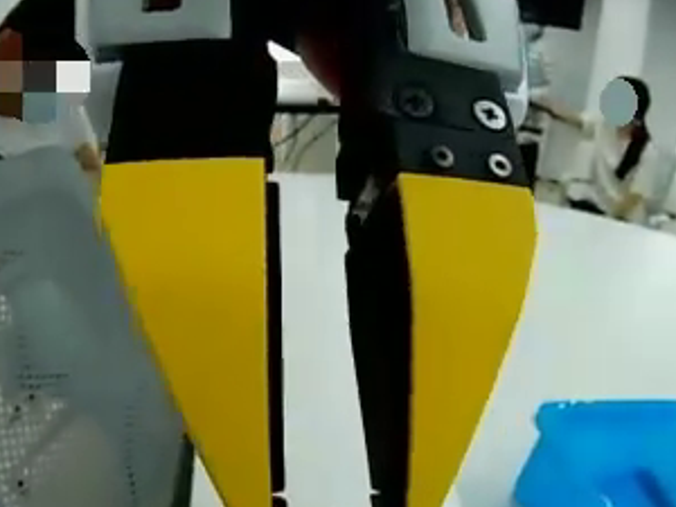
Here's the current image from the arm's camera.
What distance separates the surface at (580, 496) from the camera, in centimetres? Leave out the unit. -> 15.3
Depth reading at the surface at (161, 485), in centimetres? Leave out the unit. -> 19.8
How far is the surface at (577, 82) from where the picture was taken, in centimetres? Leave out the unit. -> 415.8
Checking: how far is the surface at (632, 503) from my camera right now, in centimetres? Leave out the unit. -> 19.9
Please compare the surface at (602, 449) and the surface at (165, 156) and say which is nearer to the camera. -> surface at (165, 156)
